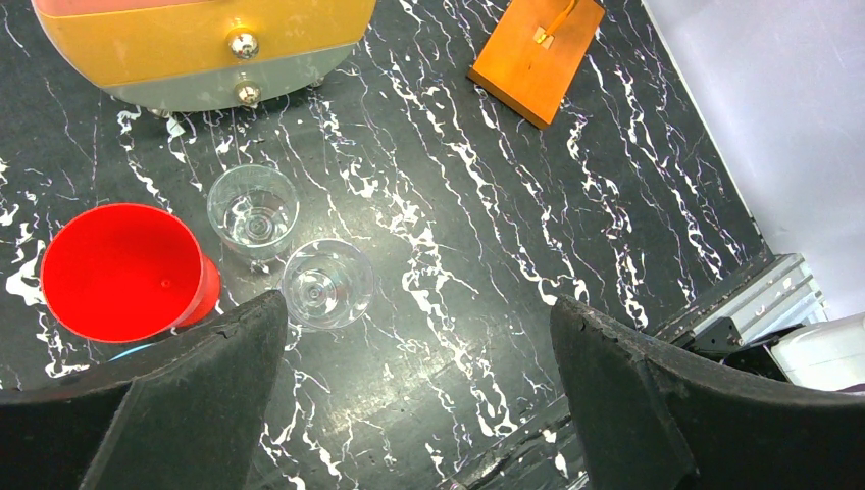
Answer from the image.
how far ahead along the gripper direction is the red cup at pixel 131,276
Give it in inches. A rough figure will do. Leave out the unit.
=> 4
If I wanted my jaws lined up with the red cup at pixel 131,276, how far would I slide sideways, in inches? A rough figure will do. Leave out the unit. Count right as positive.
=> -9
